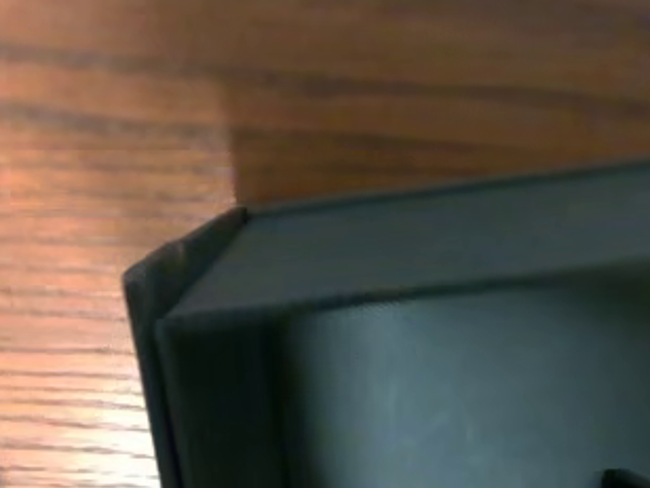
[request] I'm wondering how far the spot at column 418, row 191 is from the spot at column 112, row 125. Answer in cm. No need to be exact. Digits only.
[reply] 7
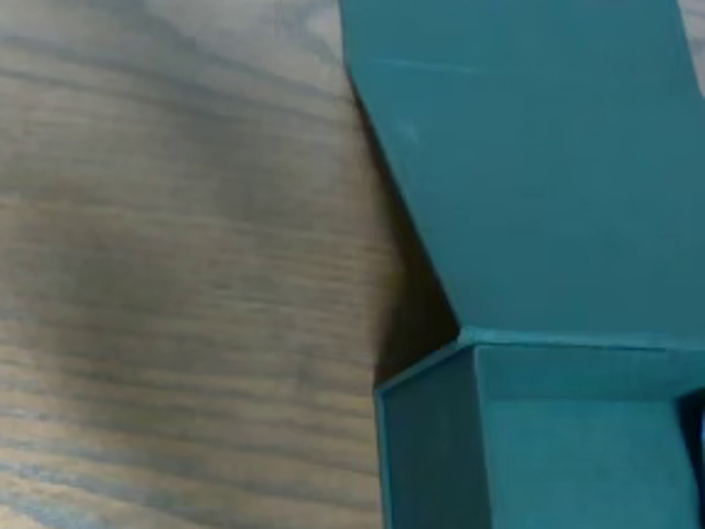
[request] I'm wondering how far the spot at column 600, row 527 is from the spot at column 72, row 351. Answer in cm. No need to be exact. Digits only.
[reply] 24
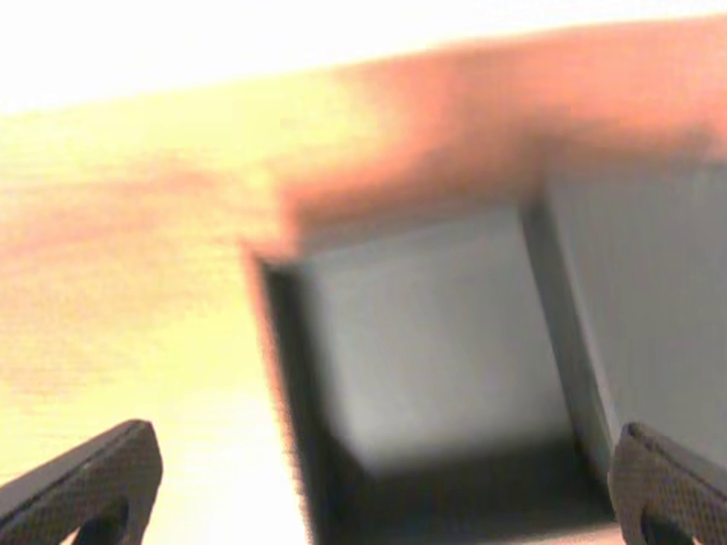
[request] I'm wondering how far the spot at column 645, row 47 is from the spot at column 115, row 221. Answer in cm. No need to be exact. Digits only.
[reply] 44
